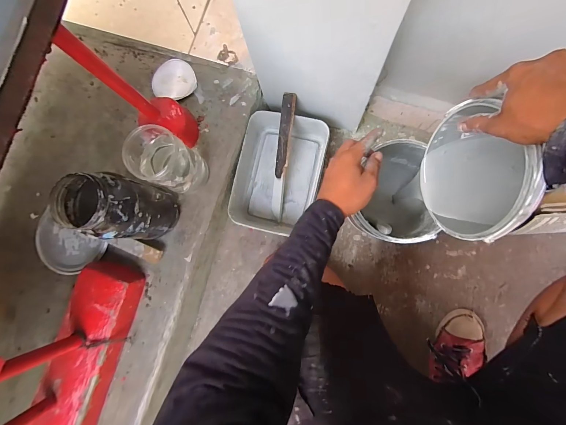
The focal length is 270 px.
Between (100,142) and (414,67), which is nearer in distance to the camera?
(414,67)

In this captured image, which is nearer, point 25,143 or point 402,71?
point 402,71

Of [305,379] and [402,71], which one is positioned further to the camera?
[402,71]

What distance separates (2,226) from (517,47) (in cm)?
109.9

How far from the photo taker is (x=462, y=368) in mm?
573

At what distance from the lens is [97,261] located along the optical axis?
2.011 feet

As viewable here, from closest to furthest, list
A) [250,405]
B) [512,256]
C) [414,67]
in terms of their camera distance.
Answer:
[250,405] → [414,67] → [512,256]

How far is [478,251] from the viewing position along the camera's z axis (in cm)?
62.6

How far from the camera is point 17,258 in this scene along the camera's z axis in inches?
25.24

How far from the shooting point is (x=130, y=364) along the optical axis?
0.587 meters

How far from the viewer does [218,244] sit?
0.713 meters

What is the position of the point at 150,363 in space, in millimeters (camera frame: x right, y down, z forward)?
(-284, 325, 578)

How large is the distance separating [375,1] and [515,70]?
0.168 m

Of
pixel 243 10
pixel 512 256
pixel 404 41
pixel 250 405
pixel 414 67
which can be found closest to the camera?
pixel 250 405

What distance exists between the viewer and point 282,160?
63.2 cm

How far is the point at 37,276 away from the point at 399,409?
780mm

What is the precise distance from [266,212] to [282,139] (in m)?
0.186

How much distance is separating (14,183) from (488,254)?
1.144m

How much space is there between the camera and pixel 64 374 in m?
0.526

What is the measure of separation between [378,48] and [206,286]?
0.635 meters

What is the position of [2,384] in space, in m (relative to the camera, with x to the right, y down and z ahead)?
(-0.640, 0.393, 0.615)

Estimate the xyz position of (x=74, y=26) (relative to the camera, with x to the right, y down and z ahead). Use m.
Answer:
(-0.521, -0.463, 0.673)

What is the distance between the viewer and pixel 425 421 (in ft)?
1.039
